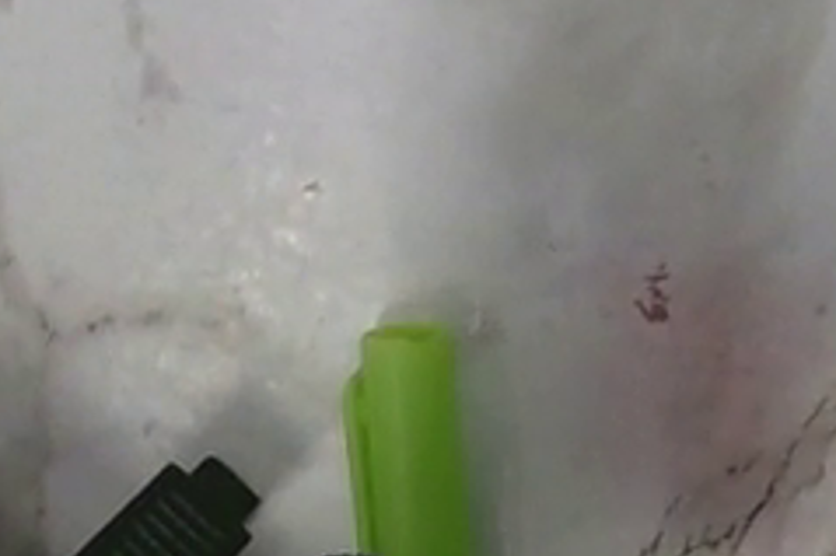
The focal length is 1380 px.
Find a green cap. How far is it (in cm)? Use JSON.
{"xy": [404, 400], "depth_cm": 16.8}
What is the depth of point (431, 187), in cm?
16.8
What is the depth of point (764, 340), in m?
0.175
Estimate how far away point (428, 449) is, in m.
0.170
